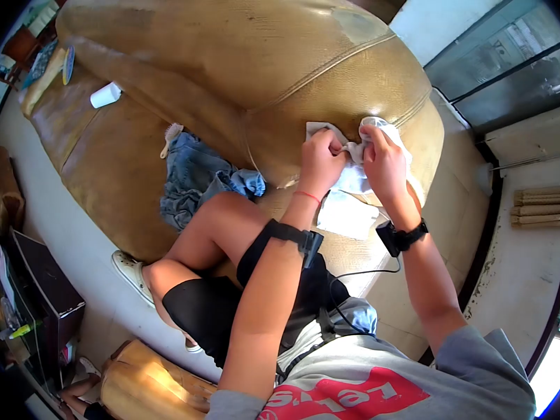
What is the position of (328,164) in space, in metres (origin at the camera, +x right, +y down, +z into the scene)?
(0.083, -0.077, 0.353)

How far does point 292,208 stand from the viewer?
347mm

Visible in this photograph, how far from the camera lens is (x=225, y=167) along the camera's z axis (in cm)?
70.6

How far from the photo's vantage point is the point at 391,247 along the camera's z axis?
1.175 ft

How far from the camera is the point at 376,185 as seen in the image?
33.2 cm

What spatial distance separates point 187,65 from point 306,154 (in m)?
0.403

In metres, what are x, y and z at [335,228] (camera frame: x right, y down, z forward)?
(0.157, 0.054, 0.598)

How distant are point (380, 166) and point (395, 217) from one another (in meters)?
0.089

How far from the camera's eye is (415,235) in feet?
0.980

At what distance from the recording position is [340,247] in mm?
606

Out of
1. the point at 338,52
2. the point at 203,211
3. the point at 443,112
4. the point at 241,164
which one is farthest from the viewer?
the point at 443,112

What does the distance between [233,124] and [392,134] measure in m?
0.409

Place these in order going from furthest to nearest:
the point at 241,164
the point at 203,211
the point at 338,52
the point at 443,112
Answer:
the point at 443,112 → the point at 241,164 → the point at 203,211 → the point at 338,52

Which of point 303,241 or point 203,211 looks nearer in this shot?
point 303,241

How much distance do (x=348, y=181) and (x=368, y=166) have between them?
9.8 centimetres

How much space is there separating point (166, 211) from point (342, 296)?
0.615 meters

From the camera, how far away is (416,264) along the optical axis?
30.5 centimetres

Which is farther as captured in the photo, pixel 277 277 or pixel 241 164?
pixel 241 164

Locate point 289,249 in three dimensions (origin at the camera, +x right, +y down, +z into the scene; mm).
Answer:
(14, 60, 324)

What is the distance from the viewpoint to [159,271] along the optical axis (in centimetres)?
50.4

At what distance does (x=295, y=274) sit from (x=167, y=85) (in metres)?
0.673

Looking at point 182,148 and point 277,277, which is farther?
point 182,148

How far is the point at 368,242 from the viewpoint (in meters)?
0.622
